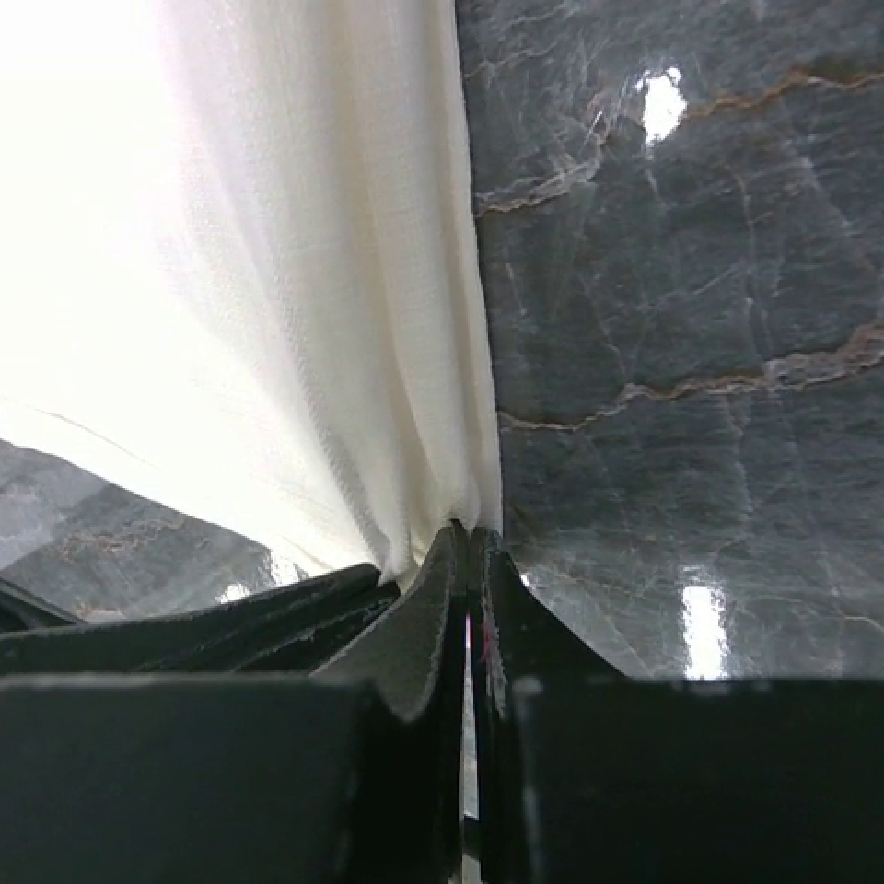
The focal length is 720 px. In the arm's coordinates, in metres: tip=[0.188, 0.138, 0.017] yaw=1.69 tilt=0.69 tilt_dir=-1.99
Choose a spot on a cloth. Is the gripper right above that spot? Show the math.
Cloth: at (186, 240)
Spot straight below the gripper: (493, 525)
Offset right in the image ≈ -0.078 m
Offset up in the image ≈ 0.052 m
Image right, in the arm's axes = (cos(yaw), sin(yaw)) = (cos(1.69), sin(1.69)) = (-0.119, 0.993)
Image up, in the arm's axes = (-sin(yaw), cos(yaw)) = (-0.993, -0.119)
Move = offset right × image right + offset up × image up = -0.078 × (-0.119, 0.993) + 0.052 × (-0.993, -0.119) = (-0.042, -0.084) m
New position = tip + move = (0.188, 0.138) + (-0.042, -0.084) = (0.146, 0.054) m
Distance to move = √((-0.042)² + (-0.084)²) = 0.094 m
Lined up (within 0.02 m)? 0.094 ≥ 0.02, so no
